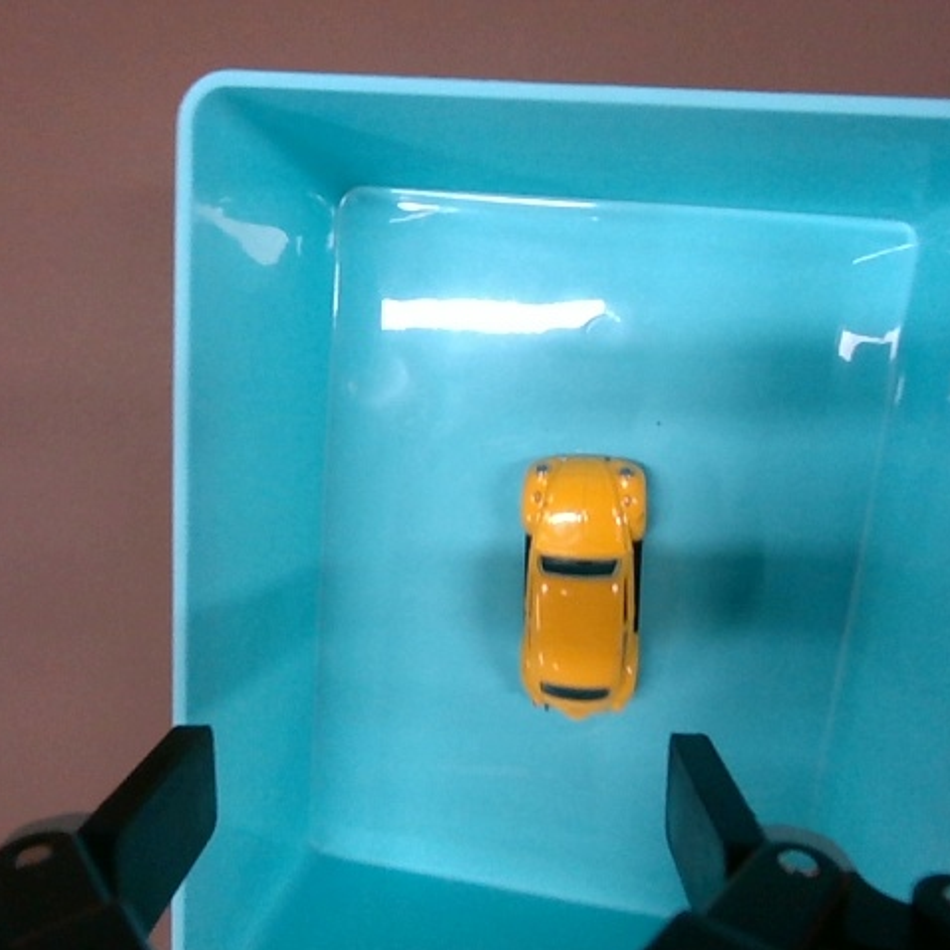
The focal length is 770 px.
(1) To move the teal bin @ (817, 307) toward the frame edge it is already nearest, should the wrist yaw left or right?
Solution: left
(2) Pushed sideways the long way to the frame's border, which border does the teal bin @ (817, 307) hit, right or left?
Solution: left
